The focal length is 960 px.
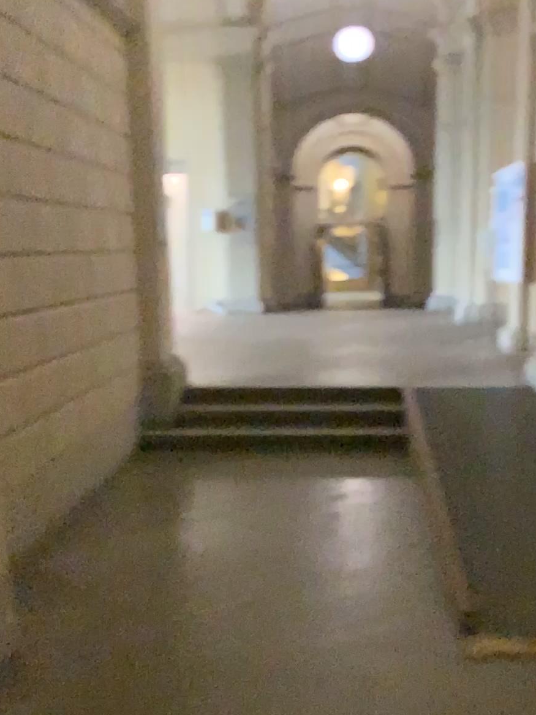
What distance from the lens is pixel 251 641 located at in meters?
3.68

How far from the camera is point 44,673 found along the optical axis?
3443 millimetres

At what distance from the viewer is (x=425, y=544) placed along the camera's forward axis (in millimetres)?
4765

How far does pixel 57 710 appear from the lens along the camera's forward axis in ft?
10.3

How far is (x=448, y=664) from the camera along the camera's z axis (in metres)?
3.42

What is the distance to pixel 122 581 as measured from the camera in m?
4.41

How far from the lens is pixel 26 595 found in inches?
167

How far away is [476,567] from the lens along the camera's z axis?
4.29m
